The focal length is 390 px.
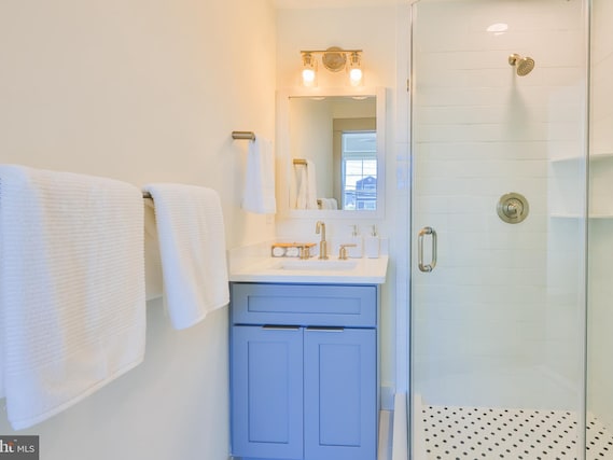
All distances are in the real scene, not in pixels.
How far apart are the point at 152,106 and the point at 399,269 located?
69.3 inches

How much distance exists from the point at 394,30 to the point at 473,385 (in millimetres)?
2173

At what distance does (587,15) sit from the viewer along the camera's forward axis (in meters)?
1.91

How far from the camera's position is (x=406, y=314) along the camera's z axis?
236 cm

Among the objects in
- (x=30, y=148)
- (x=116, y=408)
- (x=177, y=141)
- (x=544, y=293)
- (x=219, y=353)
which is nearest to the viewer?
(x=30, y=148)

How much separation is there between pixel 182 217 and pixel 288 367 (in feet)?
3.06

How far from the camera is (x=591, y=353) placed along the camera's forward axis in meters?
1.85

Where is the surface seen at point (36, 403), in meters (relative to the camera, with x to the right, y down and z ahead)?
(-0.41, 0.26, 0.60)

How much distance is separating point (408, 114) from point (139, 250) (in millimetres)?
1972

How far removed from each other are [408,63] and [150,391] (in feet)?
7.26

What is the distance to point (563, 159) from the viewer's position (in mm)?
1998

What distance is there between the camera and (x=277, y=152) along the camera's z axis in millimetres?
2568

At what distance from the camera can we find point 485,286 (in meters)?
2.20

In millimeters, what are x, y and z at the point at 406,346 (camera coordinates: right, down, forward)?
(615, 713, 2408)

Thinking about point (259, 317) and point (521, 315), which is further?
point (521, 315)

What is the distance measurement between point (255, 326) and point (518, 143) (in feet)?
5.50

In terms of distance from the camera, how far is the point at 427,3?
2.17 meters

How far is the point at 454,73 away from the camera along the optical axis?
218 cm

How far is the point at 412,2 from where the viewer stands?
7.56 feet

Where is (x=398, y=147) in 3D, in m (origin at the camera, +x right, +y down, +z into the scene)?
(0.57, -0.52, 2.45)

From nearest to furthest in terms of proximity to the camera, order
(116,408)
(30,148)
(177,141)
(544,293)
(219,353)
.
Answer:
(30,148) → (116,408) → (177,141) → (219,353) → (544,293)

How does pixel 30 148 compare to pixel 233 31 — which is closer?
pixel 30 148

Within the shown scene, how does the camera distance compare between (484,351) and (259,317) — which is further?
(484,351)
